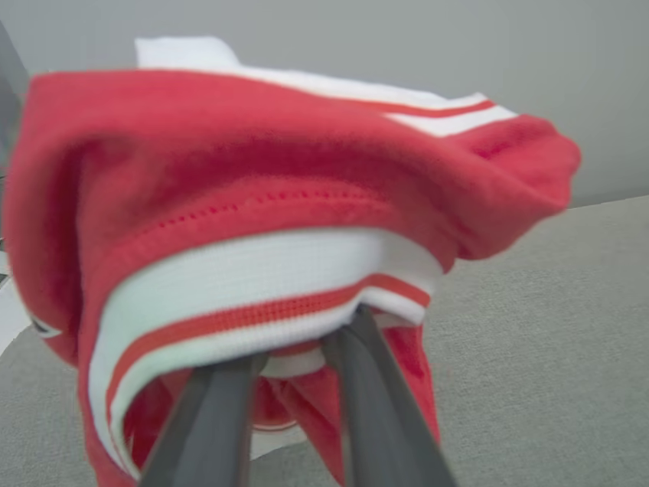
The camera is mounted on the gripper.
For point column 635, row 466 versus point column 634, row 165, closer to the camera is point column 635, row 466.
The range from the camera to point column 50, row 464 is 9.4 inches.
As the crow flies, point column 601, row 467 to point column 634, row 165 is 21.6 inches.
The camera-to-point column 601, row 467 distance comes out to 9.4 inches.
